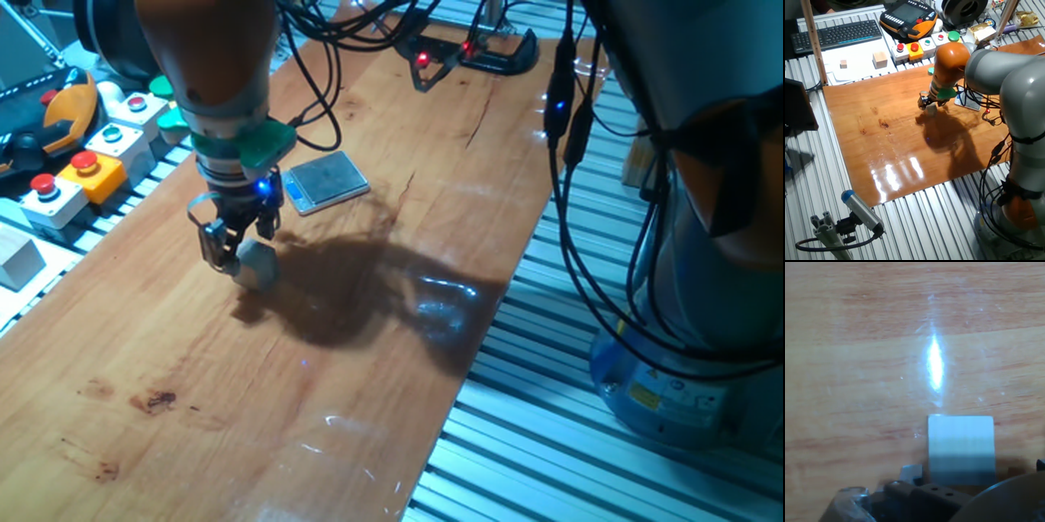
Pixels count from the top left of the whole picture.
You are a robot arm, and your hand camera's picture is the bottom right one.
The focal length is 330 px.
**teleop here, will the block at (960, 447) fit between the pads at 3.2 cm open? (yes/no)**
No.

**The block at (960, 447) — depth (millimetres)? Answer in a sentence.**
Seen from the camera, the block at (960, 447) lies at a depth of 288 mm.

